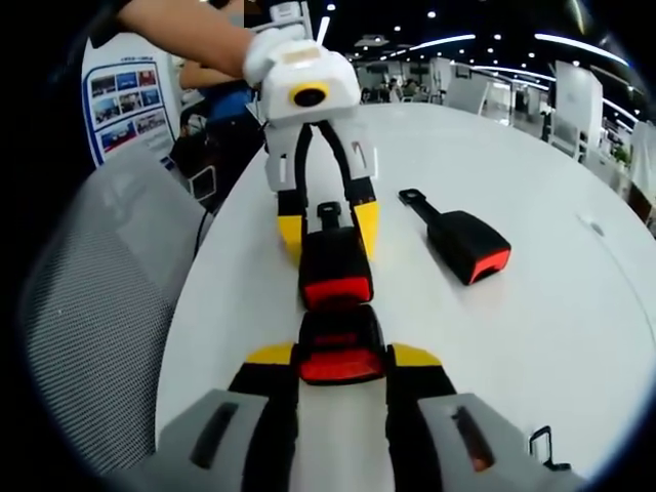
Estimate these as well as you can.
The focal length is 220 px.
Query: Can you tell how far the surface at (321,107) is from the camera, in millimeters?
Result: Estimated at 131 millimeters.
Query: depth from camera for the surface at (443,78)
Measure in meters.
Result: Estimated at 3.953 meters.
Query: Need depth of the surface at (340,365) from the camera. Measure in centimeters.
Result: Roughly 10.4 centimeters.
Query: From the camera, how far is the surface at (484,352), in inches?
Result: 4.3 inches.
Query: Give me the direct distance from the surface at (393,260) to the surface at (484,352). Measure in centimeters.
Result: That's roughly 10.8 centimeters.
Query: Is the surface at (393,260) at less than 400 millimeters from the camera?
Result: Yes
